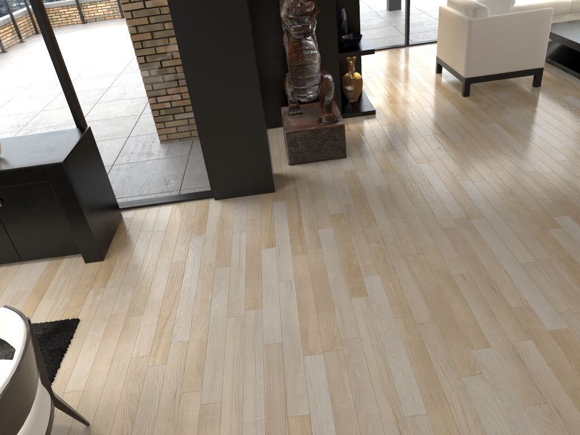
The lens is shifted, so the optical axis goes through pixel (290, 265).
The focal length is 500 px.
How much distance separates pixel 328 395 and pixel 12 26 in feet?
10.2

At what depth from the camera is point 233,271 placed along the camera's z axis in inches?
125

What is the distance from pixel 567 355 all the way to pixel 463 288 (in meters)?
0.64

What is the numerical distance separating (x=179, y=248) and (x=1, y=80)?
5.59 feet

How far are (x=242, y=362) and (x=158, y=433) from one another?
519 mm

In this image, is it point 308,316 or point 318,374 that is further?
point 308,316

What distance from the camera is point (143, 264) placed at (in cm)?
336

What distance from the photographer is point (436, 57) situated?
19.5 ft

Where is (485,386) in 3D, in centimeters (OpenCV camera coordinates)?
(87, 54, 223)

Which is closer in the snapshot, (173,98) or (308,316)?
(308,316)

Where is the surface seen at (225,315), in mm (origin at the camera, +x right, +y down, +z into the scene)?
(-367, 285, 2827)

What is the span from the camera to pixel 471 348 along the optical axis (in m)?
2.42

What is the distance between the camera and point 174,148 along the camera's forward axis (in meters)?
3.83

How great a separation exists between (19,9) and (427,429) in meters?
3.49

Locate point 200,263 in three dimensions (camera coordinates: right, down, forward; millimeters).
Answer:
(-590, -12, 3285)

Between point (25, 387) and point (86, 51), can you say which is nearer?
point (25, 387)

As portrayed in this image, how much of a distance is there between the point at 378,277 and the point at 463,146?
6.43ft

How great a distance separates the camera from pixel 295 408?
225 cm

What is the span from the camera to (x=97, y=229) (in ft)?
11.2

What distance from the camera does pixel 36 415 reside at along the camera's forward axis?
1.90 metres

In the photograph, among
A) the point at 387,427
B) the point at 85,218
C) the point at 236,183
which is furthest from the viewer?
the point at 236,183

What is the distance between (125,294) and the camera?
10.2 ft

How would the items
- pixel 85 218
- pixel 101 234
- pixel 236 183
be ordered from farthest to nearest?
pixel 236 183 → pixel 101 234 → pixel 85 218
